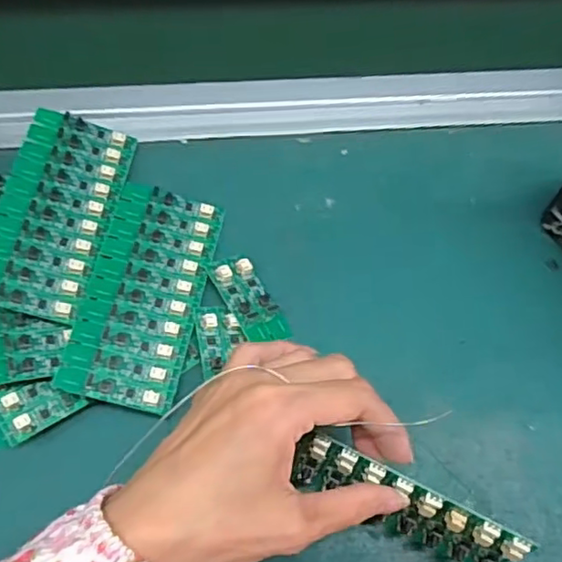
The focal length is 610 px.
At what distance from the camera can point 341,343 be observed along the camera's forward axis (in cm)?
36.3

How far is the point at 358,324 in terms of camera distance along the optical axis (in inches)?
14.51

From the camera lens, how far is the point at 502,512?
1.053 ft

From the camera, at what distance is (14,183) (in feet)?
1.23

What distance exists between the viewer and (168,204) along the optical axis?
15.25 inches

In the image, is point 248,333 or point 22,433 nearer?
point 22,433

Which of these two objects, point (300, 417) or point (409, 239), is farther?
point (409, 239)

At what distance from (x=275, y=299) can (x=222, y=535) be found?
17.0cm

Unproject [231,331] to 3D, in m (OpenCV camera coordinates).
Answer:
(-0.029, 0.032, 0.356)

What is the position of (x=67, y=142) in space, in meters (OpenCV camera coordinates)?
(-0.132, -0.083, 0.393)

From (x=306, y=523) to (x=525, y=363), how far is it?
7.35 inches

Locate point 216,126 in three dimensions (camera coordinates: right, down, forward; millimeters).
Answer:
(-43, -102, 430)

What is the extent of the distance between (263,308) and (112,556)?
177 mm

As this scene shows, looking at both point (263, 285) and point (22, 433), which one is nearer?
point (22, 433)

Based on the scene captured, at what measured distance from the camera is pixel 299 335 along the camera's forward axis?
36.2 cm

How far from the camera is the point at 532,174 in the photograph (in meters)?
0.41

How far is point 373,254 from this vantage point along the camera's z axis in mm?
389

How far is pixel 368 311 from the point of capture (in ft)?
1.22

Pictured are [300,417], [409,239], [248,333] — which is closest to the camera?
[300,417]

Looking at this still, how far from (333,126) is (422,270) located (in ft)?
0.40

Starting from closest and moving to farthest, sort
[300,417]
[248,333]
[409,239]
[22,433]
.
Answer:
[300,417], [22,433], [248,333], [409,239]

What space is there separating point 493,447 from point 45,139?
0.33 m

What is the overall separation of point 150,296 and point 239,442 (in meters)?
0.15
